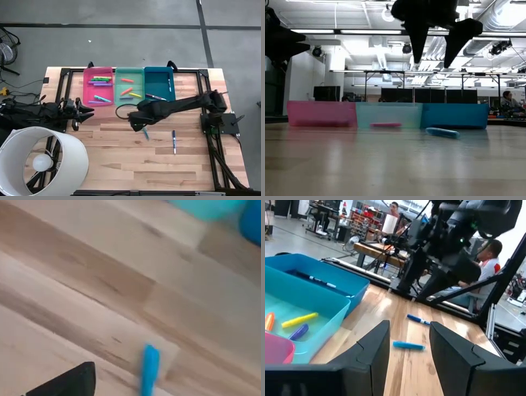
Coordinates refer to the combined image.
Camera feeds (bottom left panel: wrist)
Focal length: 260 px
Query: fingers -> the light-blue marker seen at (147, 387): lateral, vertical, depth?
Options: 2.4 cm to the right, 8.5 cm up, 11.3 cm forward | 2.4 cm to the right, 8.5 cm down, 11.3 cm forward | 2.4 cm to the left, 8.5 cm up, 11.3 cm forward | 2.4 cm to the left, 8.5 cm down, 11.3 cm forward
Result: 2.4 cm to the left, 8.5 cm down, 11.3 cm forward
